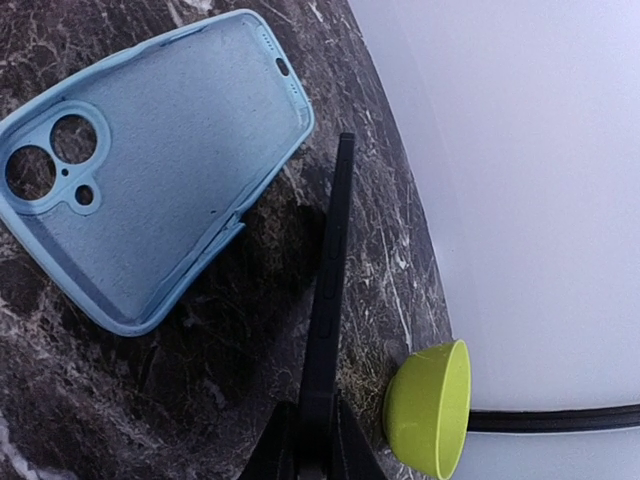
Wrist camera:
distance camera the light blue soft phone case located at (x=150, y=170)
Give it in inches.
4.2
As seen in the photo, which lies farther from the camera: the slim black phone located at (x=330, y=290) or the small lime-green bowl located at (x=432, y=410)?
small lime-green bowl
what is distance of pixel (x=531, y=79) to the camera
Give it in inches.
10.7
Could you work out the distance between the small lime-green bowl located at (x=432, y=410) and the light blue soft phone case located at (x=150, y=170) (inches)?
8.0
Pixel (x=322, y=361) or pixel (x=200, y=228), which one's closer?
pixel (x=322, y=361)
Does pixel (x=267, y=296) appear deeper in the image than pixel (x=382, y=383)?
no
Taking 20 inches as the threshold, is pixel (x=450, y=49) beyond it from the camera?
no
